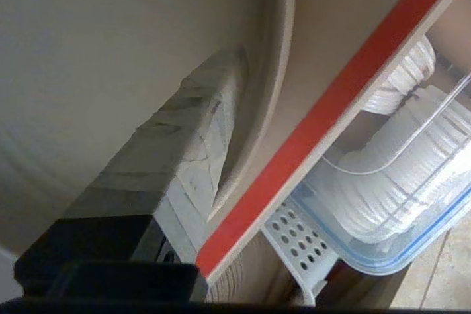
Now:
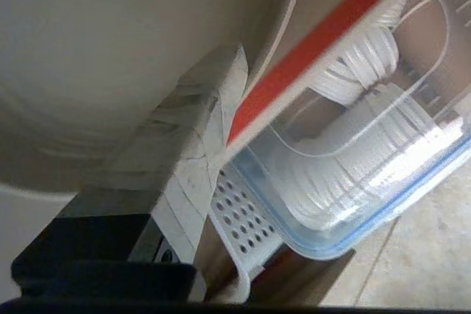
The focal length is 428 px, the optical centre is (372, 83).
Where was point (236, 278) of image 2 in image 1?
[299, 294]
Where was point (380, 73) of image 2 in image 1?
[418, 77]
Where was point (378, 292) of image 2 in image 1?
[445, 286]
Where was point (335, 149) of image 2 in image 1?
[381, 162]
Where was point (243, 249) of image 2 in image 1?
[303, 266]
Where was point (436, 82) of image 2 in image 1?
out of view
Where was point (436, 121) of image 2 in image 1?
out of view
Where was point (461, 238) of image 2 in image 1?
out of view
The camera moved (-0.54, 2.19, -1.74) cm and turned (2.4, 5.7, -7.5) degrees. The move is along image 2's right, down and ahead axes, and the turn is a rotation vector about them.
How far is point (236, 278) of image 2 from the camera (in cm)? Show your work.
Match in image 1: (299, 294)
Lens distortion: small
With the camera's turn undone = (299, 294) rotated by (-2.4, -5.7, 7.5) degrees = (223, 308)
Shift in y = 308 − 278 = 30 px
Pixels from centre = 308 − 83 = 225 px
Depth = (focal length × move down − pixels from centre × move ahead) / shift = (428 × 2.19 − 225 × (-1.74)) / 30 = (937.32 − (-391.5)) / 30 = 1328.82 / 30 = 44.3 cm
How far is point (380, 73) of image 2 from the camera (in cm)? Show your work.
Match in image 1: (418, 77)
Lens distortion: small
With the camera's turn undone = (418, 77) rotated by (-2.4, -5.7, 7.5) degrees = (375, 98)
Shift in y = 98 − 73 = 25 px
Pixels from centre = 98 − 83 = 15 px
Depth = (focal length × move down − pixels from centre × move ahead) / shift = (428 × 2.19 − 15 × (-1.74)) / 25 = (937.32 − (-26.1)) / 25 = 963.42 / 25 = 38.5 cm
